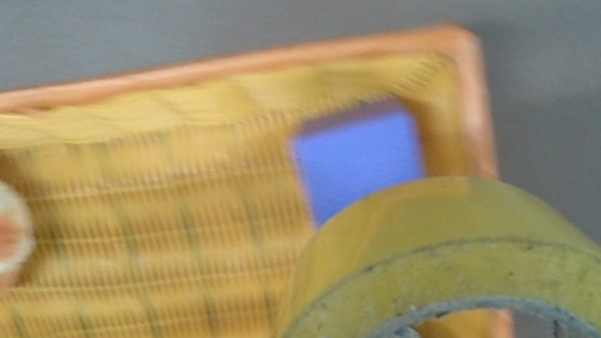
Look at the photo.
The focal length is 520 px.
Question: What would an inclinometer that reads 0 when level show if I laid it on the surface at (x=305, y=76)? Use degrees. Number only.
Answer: 63

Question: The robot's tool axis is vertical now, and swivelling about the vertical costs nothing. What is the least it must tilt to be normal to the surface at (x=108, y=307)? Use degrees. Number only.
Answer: 3

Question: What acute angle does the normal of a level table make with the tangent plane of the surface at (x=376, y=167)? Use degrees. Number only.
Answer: 87

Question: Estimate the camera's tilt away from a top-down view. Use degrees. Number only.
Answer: 15

